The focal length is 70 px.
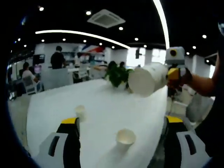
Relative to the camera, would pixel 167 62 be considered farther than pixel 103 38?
No

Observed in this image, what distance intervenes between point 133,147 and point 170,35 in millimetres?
4166

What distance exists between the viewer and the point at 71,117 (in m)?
0.380

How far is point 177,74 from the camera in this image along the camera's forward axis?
140 mm

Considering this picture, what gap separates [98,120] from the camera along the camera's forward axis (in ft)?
1.328

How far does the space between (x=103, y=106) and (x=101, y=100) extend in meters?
0.084

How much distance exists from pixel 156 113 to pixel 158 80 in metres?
0.504

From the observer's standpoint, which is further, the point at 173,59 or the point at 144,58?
the point at 144,58

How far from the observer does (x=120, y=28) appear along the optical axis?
237.2cm

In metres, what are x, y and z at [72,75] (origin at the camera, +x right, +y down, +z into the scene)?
(-1.825, -0.387, 2.470)

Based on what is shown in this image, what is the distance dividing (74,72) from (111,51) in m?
5.003

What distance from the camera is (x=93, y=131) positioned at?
32.0cm

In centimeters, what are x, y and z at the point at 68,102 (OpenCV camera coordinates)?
(-45.1, 14.0, 53.5)

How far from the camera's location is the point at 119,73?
79.3 cm

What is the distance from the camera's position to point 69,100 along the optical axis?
0.555 metres

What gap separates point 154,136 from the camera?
302 mm

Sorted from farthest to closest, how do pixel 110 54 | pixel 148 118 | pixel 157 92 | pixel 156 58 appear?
pixel 110 54 → pixel 156 58 → pixel 157 92 → pixel 148 118
